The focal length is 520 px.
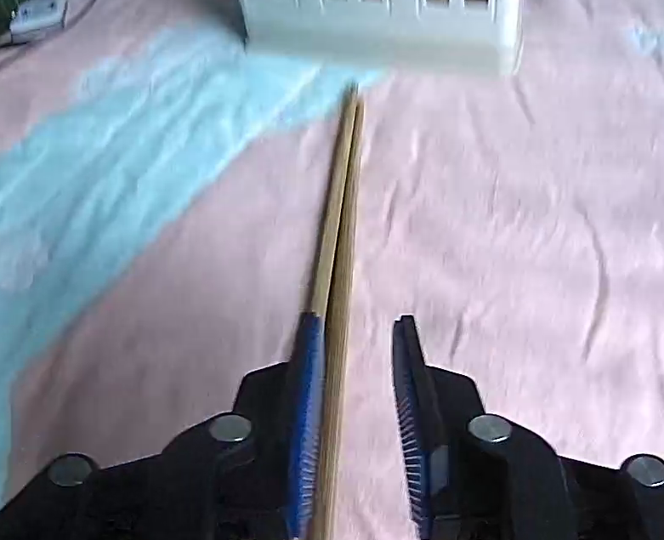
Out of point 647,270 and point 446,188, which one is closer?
point 647,270

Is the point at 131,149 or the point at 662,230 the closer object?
the point at 662,230

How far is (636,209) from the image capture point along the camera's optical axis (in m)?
0.218

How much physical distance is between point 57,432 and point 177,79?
252mm

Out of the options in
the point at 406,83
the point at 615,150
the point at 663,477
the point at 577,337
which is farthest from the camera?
the point at 406,83

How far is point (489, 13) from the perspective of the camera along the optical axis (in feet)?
0.853

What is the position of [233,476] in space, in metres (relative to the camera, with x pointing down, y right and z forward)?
(0.032, -0.015, 0.076)

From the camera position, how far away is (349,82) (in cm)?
30.8

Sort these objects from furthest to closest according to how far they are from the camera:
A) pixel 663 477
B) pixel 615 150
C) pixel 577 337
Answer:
pixel 615 150, pixel 577 337, pixel 663 477

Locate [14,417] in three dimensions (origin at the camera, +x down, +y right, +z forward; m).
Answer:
(0.072, -0.146, 0.203)

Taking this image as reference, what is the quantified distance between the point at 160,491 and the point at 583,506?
2.49 inches

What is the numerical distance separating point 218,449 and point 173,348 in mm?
148

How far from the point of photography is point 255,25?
1.090ft

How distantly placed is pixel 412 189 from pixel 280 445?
185 mm

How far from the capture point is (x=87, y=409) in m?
0.202

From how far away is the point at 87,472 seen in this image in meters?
0.071

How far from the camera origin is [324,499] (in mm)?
168

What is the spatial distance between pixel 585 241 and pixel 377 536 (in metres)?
0.150

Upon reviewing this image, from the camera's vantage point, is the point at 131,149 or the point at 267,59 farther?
the point at 267,59

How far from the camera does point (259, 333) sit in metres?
0.214

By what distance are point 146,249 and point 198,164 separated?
2.40 inches

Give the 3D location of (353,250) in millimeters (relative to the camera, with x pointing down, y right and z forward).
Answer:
(-9, 9, 231)

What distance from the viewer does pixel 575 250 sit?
21.2cm
